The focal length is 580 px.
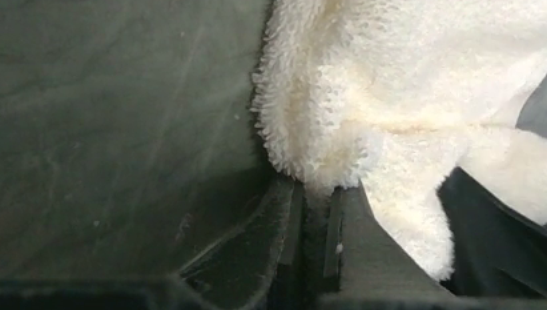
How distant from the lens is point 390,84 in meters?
0.133

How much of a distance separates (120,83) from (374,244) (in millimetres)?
51

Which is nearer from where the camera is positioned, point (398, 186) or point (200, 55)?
point (200, 55)

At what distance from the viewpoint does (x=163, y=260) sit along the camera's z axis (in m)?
0.134

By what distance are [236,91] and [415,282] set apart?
0.061m

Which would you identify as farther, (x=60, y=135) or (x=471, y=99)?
(x=471, y=99)

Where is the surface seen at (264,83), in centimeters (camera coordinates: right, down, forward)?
(-0.2, -1.6, 12.7)

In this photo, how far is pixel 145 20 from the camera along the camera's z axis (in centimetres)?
9.9

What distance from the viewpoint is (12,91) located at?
0.292 feet

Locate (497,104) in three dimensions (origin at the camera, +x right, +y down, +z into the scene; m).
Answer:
(0.070, -0.016, 0.172)

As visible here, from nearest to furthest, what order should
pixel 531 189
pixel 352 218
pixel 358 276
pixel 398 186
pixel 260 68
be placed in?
pixel 358 276
pixel 352 218
pixel 260 68
pixel 398 186
pixel 531 189

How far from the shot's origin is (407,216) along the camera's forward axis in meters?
0.159

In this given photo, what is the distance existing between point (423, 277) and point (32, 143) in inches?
2.51

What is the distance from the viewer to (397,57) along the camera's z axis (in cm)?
12.6

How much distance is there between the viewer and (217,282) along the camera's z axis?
7.9 cm

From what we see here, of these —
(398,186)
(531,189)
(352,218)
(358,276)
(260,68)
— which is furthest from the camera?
(531,189)

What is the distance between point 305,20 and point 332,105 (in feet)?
0.066

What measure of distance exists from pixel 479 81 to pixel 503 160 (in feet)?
0.130

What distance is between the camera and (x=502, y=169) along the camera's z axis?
189 millimetres

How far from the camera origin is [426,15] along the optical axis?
0.409 ft

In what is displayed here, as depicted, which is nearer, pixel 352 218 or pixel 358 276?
pixel 358 276

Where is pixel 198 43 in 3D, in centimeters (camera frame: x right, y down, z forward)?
(-1.4, -2.1, 10.9)

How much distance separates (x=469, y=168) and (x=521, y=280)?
39mm
